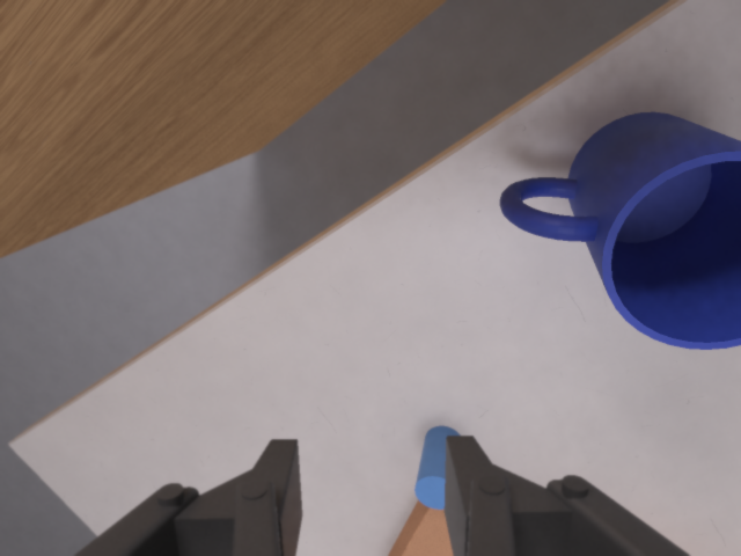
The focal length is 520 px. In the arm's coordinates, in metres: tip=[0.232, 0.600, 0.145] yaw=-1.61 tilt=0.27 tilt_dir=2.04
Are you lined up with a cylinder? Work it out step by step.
Cylinder: pixel (433, 468)
Spot straight below the gripper: (453, 210)
Gap right in the picture: about -0.001 m
Gap up in the picture: about -0.159 m
Picture right, in the arm's axes = (cos(yaw), sin(yaw)) = (cos(-1.61), sin(-1.61)) = (-0.039, -0.999)
Picture up, in the arm's axes = (-sin(yaw), cos(yaw)) = (0.999, -0.039)
Move = gap right * picture right + gap up * picture up = -0.001 * (-0.039, -0.999) + (-0.159) * (0.999, -0.039) = (-0.159, 0.007) m
Goal = tip + move = (0.232, 0.600) + (-0.159, 0.007) = (0.073, 0.607) m
Length of the move = sqrt((-0.159)^2 + 0.007^2) = 0.159 m
Lined up (within 0.02 m)? 0.159 >= 0.02, so no
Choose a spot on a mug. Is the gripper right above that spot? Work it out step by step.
Mug: pixel (664, 233)
Spot straight below the gripper: (453, 210)
Gap right in the picture: about 0.115 m
Gap up in the picture: about -0.005 m
Picture right, in the arm's axes = (cos(yaw), sin(yaw)) = (cos(-1.61), sin(-1.61)) = (-0.039, -0.999)
Picture up, in the arm's axes = (-sin(yaw), cos(yaw)) = (0.999, -0.039)
Move = gap right * picture right + gap up * picture up = 0.115 * (-0.039, -0.999) + (-0.005) * (0.999, -0.039) = (-0.009, -0.115) m
Goal = tip + move = (0.232, 0.600) + (-0.009, -0.115) = (0.223, 0.485) m
Length of the move = sqrt((-0.009)^2 + (-0.115)^2) = 0.115 m
Lined up (within 0.02 m)? 0.115 >= 0.02, so no
